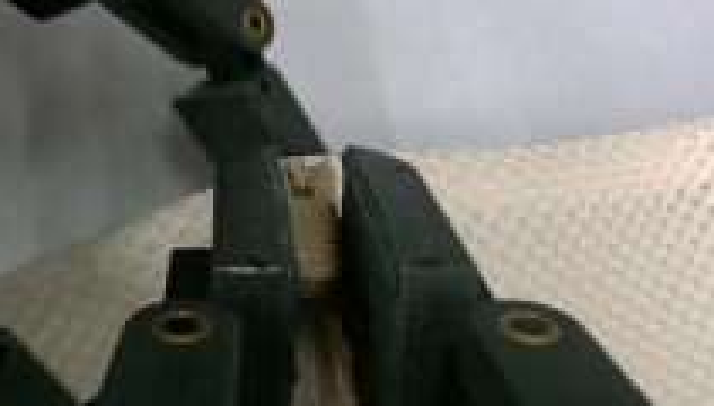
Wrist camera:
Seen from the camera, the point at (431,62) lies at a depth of 18 centimeters.
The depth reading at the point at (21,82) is 17 centimeters.
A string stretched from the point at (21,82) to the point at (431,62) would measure 10 centimeters.
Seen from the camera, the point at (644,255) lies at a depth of 16 centimeters.
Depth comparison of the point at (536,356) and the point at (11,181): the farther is the point at (11,181).
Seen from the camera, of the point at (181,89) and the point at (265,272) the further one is the point at (181,89).
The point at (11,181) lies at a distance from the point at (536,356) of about 14 centimeters.
